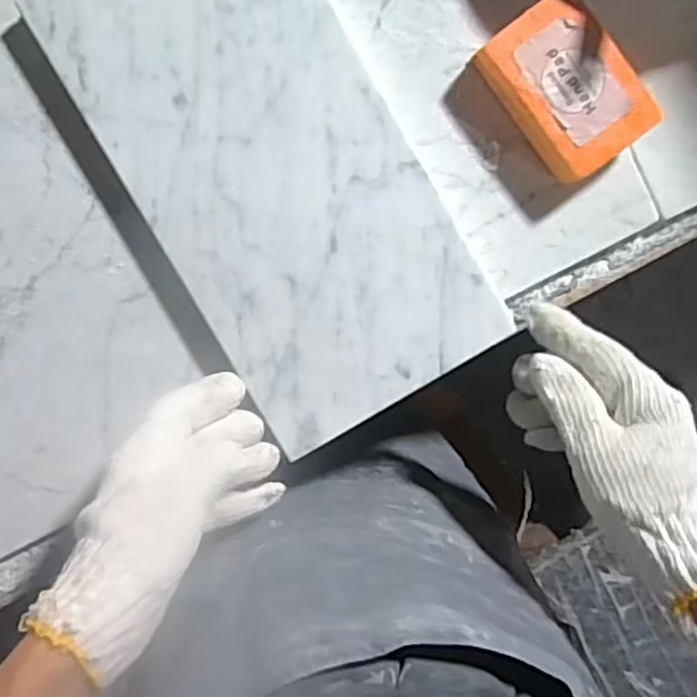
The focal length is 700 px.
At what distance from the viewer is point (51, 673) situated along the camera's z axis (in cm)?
30.2

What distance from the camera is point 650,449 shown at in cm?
36.0

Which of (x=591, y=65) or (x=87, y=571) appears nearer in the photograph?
(x=87, y=571)

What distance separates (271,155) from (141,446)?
0.17 m

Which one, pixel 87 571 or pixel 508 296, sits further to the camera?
pixel 508 296

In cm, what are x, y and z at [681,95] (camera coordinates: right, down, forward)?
(19.9, -15.3, 43.0)

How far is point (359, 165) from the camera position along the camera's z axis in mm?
393

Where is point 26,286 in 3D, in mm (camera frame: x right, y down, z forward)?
(-193, -37, 403)

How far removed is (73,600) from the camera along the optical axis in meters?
0.30

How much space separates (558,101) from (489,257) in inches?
3.73

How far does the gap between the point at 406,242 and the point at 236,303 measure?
0.340 ft

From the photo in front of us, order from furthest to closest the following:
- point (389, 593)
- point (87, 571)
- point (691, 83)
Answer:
point (691, 83) > point (389, 593) > point (87, 571)

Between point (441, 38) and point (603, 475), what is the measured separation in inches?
10.16

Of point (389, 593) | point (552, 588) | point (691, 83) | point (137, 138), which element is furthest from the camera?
point (552, 588)

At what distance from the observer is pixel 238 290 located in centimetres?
39.6

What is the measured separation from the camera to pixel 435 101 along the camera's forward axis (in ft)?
1.35

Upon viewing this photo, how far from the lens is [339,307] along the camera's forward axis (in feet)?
1.33

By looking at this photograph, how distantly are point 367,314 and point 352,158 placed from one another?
3.53 inches

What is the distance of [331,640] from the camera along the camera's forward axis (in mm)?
318

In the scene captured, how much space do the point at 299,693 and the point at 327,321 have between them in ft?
0.62

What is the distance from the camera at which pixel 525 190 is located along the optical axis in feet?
1.40

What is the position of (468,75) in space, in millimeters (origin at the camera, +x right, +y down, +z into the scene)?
(71, -162, 411)

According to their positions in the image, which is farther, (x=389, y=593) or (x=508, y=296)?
(x=508, y=296)
